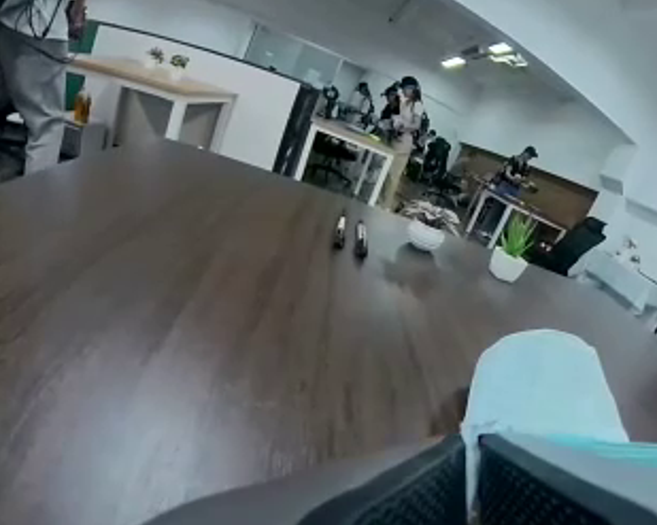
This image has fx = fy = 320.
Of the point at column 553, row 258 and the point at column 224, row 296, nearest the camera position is the point at column 224, row 296.
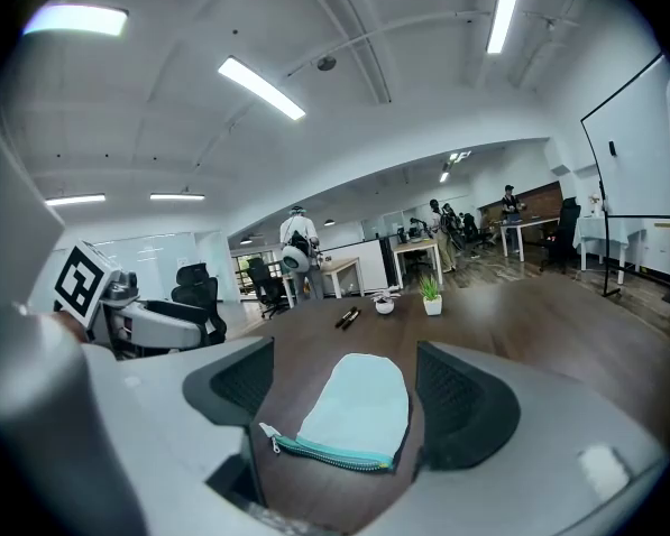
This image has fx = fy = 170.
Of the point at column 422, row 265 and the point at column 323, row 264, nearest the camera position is the point at column 323, row 264.
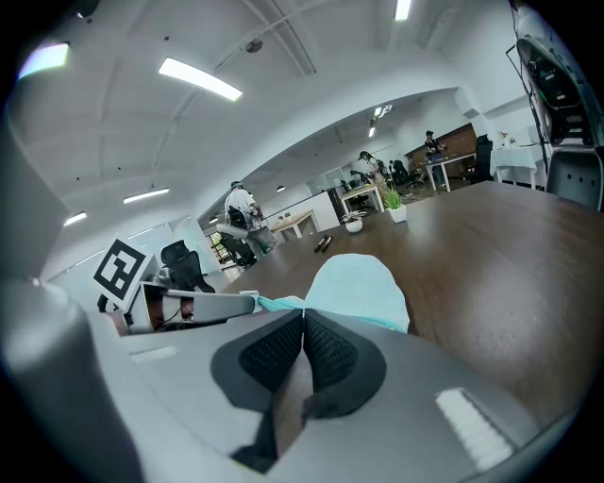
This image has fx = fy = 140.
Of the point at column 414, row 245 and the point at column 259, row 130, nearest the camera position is the point at column 414, row 245.
